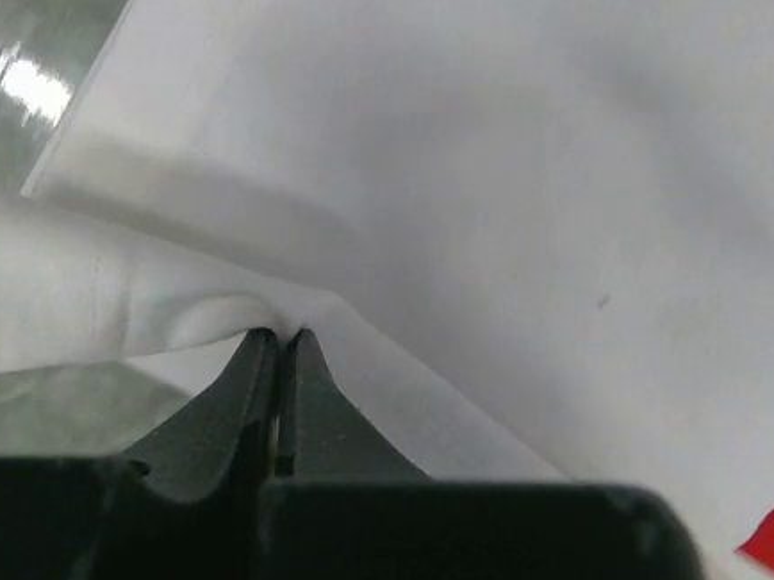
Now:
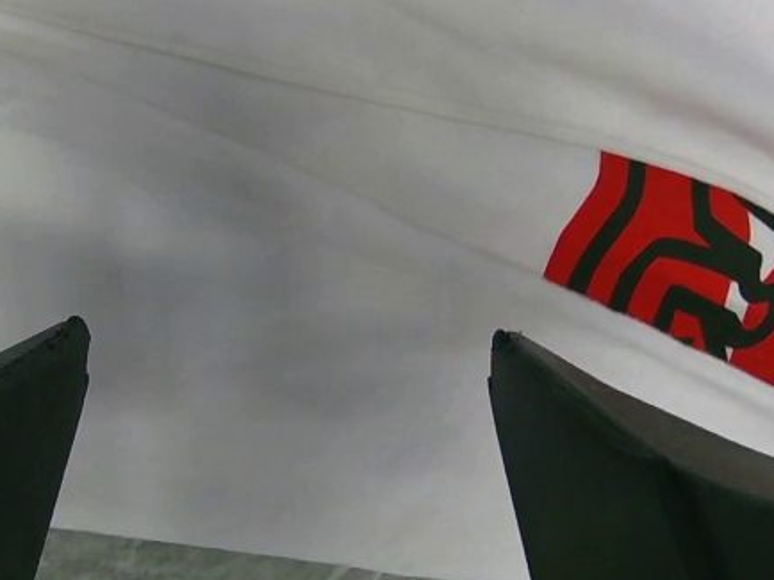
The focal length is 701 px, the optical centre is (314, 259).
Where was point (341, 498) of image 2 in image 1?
[697, 422]
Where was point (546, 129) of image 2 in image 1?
out of view
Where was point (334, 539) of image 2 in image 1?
[665, 465]
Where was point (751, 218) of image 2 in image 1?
out of view
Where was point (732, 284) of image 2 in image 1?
out of view
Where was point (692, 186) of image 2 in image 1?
out of view
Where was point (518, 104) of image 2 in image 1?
out of view
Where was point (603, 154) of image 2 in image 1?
out of view
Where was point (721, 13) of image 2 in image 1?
out of view
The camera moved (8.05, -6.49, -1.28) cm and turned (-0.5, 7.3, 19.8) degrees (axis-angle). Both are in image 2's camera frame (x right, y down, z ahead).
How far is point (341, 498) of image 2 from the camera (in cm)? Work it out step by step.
Match in image 1: (697, 422)
Lens distortion: small
With the camera's turn undone = (697, 422) rotated by (0.5, -7.3, -19.8) degrees = (618, 290)
Parallax in x = 618 - 341 = 277 px
Pixels from centre = 618 - 314 = 304 px
Depth = (focal length · move right - pixels from centre · move ahead) / parallax = (701 · 8.05 - 304 · (-1.28)) / 277 = (5643.05 - (-389.12)) / 277 = 6032.17 / 277 = 21.8 cm
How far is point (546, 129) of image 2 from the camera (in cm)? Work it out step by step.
Match in image 1: out of view, so can't triangulate
Depth ≈ 19.5 cm
